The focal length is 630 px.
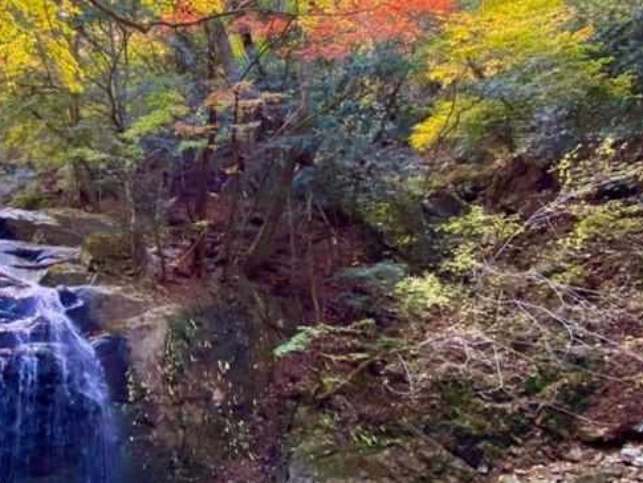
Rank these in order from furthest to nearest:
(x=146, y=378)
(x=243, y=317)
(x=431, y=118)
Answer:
(x=431, y=118) → (x=243, y=317) → (x=146, y=378)

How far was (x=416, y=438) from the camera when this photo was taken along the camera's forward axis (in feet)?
33.0

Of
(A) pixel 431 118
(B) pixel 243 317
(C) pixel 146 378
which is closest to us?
(C) pixel 146 378

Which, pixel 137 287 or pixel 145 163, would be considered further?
pixel 145 163

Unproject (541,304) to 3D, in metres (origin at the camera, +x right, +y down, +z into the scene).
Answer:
(3.16, 0.99, 10.26)

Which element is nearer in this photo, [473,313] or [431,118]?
[473,313]

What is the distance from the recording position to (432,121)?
42.9ft

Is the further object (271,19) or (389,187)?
(389,187)

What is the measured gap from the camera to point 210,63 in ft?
38.0

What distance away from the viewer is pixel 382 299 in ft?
38.8

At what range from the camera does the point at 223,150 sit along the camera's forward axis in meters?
12.8

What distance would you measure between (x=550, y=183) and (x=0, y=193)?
518 inches

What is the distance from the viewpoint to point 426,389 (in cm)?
1065

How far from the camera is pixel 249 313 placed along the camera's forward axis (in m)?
11.0

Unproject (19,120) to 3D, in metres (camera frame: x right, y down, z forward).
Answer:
(-5.37, -2.19, 10.51)

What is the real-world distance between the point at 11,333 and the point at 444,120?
29.1 ft

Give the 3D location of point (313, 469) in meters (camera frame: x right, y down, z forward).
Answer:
(-0.15, 3.39, 9.24)

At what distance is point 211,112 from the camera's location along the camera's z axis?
10.9m

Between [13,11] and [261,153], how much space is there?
4.76 m

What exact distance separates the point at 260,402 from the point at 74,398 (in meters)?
3.13

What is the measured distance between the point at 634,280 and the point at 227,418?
21.4ft

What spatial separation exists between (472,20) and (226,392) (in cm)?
710

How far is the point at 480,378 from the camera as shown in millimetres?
10408
